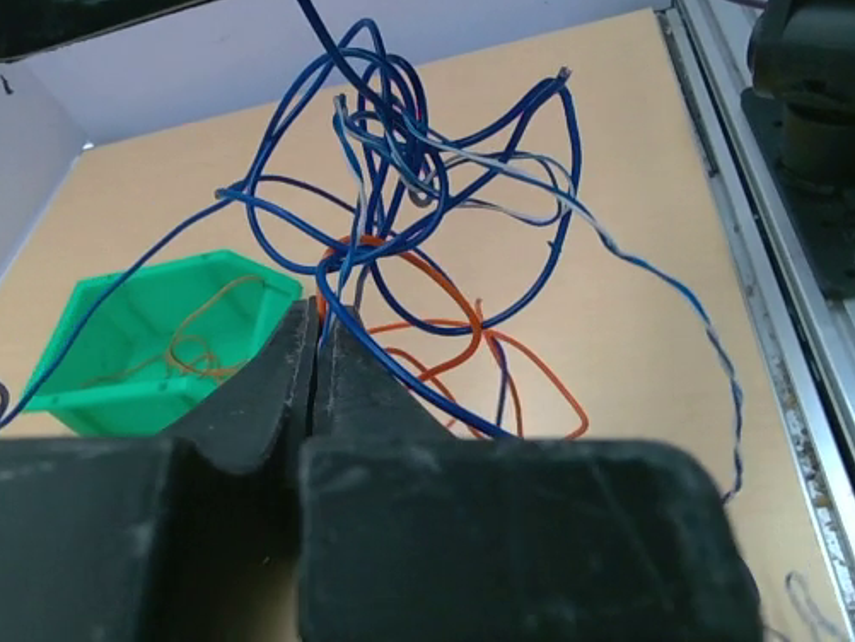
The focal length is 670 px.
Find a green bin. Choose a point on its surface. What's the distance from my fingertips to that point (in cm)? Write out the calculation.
Where the fingertips would meet: pixel (324, 314), depth ≈ 14.9 cm
Green bin: pixel (104, 369), depth ≈ 53.4 cm
Ahead = object depth - fingertip depth = 53.4 - 14.9 = 38.5 cm
Right of the fingertips ≈ -19.2 cm
Down from the fingertips ≈ 8.6 cm
Straight-line distance = √(ahead² + right² + down²) = √(38.5² + (-19.2)² + 8.6²) = 43.9 cm
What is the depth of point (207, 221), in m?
0.670
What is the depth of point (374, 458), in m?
0.034
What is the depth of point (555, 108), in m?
0.595
